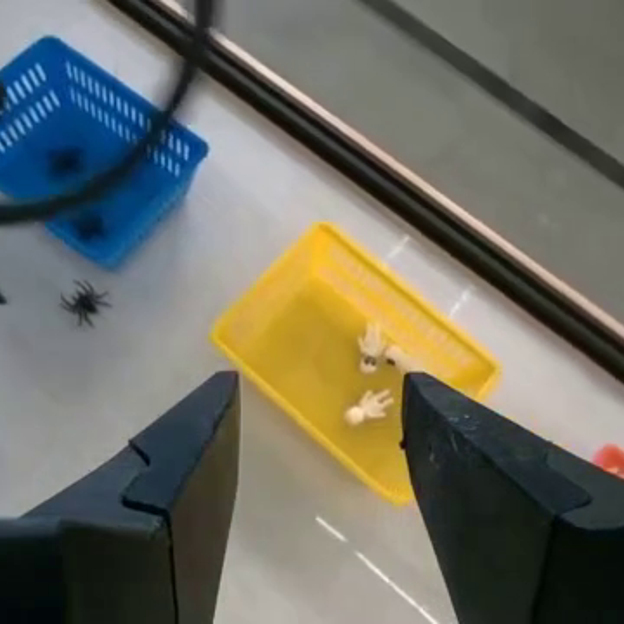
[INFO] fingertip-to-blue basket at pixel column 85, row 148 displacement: Left 6.4 in, up 0.8 in and forward 14.0 in.
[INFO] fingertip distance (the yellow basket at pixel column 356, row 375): 11.4 in.
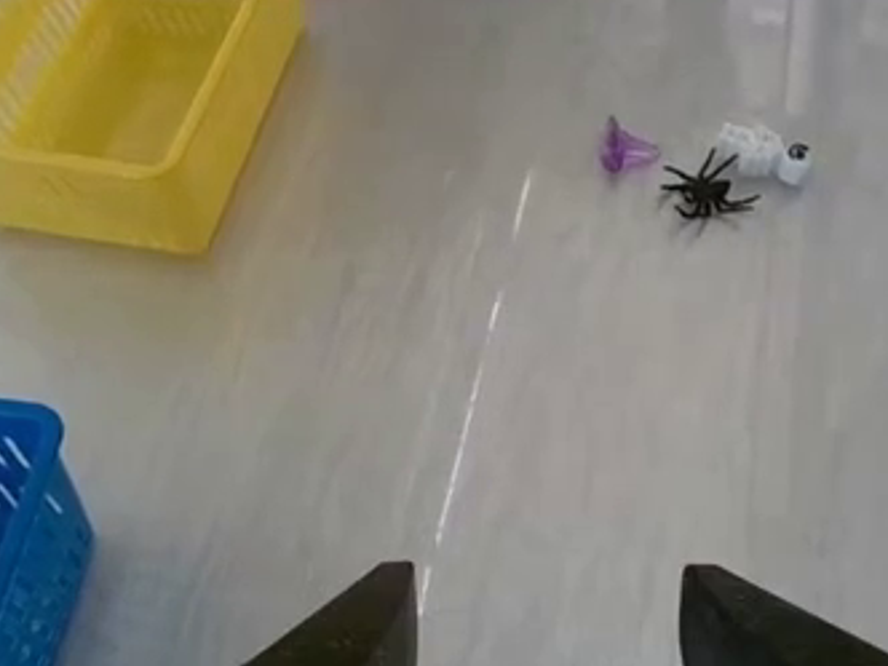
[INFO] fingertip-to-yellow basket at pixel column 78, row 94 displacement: Left 6.6 in, up 2.8 in and forward 10.7 in.
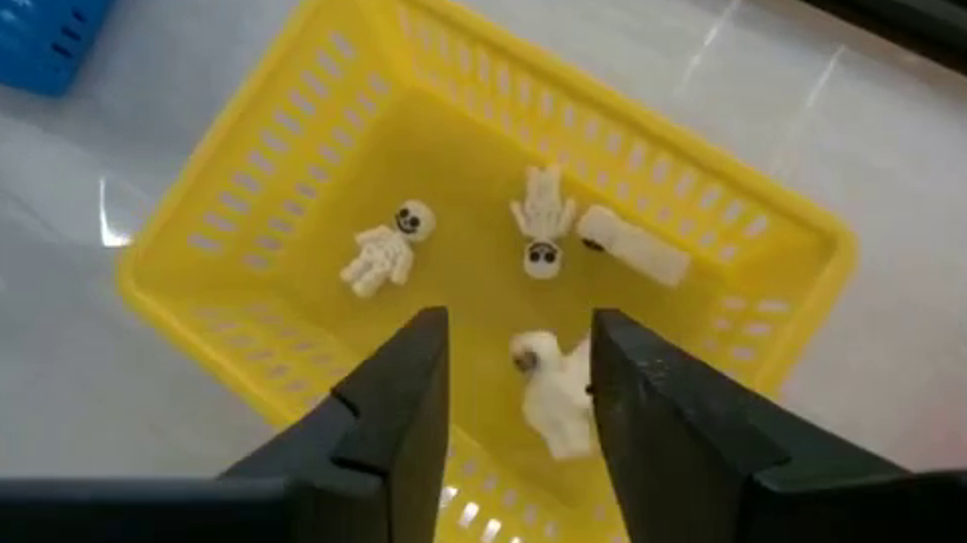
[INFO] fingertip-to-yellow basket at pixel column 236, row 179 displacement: Left 3.1 in, up 0.2 in and forward 3.3 in.
